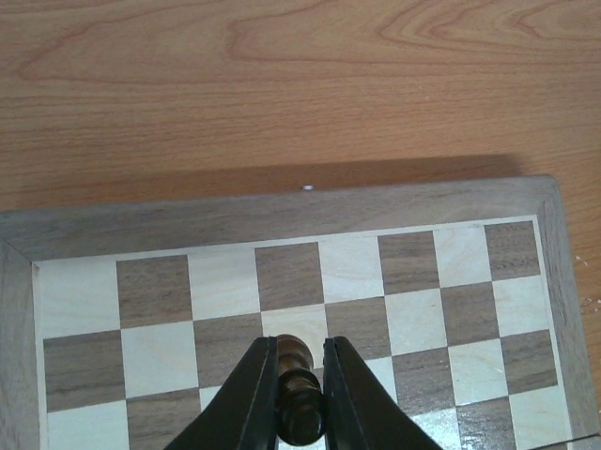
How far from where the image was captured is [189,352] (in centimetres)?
16.3

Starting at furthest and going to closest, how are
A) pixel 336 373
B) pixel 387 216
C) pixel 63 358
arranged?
pixel 387 216 > pixel 63 358 > pixel 336 373

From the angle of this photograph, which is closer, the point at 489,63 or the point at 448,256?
the point at 448,256

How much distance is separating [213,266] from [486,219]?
145 mm

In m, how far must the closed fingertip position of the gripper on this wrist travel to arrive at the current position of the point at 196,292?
0.085

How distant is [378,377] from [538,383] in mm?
90

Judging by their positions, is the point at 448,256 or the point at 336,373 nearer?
the point at 336,373

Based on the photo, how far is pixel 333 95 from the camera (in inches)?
8.40

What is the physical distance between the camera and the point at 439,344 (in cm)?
18.5

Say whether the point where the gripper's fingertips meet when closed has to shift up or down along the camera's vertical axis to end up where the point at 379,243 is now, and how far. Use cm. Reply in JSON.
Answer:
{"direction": "up", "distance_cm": 2.6}

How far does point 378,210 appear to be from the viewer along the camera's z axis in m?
0.186

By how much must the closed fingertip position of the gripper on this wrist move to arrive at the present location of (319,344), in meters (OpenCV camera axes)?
(0.009, 0.021, 0.079)

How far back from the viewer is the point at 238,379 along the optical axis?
0.070m

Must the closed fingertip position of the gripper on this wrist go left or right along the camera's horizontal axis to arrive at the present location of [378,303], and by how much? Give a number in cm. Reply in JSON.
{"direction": "right", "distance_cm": 3.9}

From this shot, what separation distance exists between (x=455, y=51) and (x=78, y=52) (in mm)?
220

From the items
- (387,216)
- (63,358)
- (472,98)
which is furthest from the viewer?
(472,98)

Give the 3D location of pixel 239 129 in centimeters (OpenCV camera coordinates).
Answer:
(-3.2, -5.3, 20.1)

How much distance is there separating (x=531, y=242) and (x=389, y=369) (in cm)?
10.7

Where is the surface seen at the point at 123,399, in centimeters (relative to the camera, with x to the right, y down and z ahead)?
(-7.5, 7.5, 15.6)

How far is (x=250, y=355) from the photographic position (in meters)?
0.081

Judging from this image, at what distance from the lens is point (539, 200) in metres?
0.204

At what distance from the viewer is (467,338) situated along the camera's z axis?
188 millimetres

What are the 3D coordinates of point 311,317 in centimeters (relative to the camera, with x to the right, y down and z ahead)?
(0.6, 4.3, 17.4)

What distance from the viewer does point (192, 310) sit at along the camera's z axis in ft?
0.540

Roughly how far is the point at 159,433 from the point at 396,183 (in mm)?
175

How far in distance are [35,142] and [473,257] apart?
0.761 feet

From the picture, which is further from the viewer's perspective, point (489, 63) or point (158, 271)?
point (489, 63)
